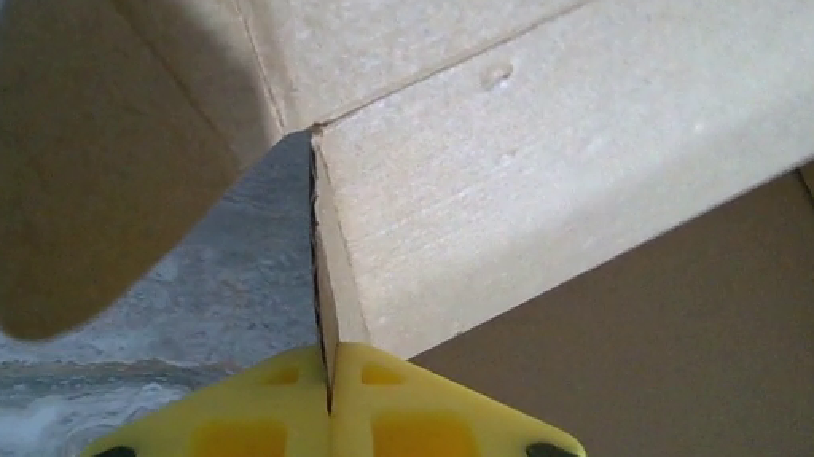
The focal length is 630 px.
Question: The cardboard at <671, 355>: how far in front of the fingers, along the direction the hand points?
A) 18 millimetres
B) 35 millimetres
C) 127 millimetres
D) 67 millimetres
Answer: D

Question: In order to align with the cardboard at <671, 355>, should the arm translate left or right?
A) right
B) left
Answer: A

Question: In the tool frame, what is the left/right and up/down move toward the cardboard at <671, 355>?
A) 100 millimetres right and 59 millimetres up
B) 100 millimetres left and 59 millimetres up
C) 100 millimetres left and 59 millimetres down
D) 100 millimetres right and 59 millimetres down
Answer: D

